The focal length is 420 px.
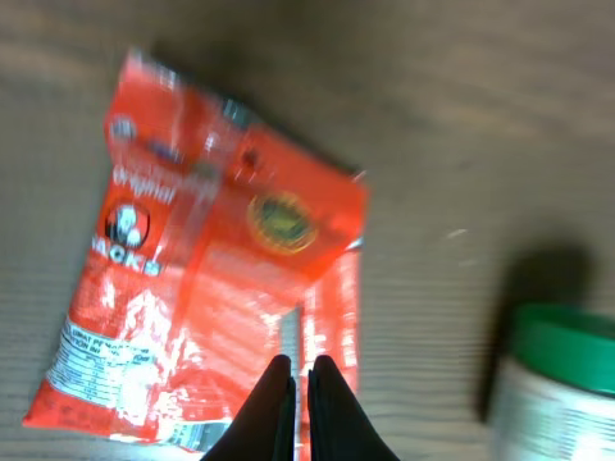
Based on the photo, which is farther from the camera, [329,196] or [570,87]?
[570,87]

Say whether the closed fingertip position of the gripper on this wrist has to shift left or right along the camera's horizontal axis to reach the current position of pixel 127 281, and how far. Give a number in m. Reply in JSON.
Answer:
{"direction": "left", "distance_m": 0.070}

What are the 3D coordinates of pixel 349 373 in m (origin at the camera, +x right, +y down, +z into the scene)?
(0.021, 0.073, 0.214)

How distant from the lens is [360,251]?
0.698 ft

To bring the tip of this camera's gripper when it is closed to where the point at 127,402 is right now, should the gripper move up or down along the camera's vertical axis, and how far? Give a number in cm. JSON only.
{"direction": "down", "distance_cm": 4.1}

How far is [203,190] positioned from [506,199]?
0.525ft

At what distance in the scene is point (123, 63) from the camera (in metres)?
0.179

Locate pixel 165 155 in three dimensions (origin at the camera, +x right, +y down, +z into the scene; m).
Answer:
(-0.057, -0.030, 0.165)

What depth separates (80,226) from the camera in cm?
18.4

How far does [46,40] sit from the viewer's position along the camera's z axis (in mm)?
172

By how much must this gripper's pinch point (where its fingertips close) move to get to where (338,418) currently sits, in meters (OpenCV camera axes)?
(0.008, -0.004, -0.030)

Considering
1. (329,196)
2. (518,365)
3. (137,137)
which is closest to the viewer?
(137,137)

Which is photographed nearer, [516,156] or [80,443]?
[80,443]

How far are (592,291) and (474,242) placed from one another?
0.279 ft

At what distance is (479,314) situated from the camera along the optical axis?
0.761 ft

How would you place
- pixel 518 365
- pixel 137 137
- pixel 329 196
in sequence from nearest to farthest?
pixel 137 137, pixel 329 196, pixel 518 365

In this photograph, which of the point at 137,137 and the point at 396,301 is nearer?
the point at 137,137

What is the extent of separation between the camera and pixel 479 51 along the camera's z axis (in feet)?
0.692

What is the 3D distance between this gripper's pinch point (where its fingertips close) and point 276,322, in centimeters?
9.3

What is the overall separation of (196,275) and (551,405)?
16.8 centimetres

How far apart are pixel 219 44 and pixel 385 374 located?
0.185m

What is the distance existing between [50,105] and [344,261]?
147 mm

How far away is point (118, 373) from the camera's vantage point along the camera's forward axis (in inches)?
6.87

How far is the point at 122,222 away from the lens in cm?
16.4

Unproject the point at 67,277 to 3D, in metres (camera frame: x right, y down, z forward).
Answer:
(-0.110, 0.021, 0.186)

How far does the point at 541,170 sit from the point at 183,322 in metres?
0.200

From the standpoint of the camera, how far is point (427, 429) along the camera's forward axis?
23.6cm
